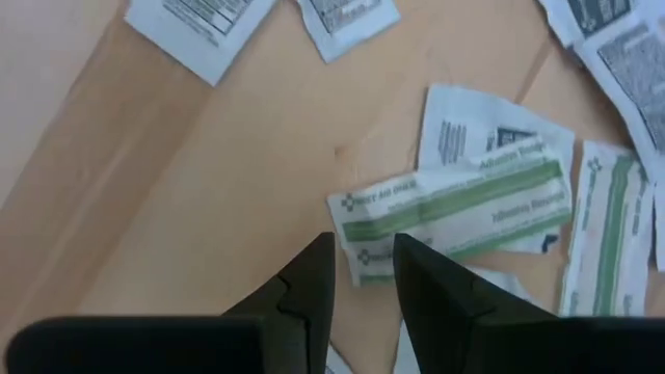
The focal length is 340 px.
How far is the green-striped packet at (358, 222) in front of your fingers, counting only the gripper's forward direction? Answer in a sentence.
The green-striped packet at (358, 222) lies ahead of the gripper tips, along the gripper axis, by 1.1 centimetres.
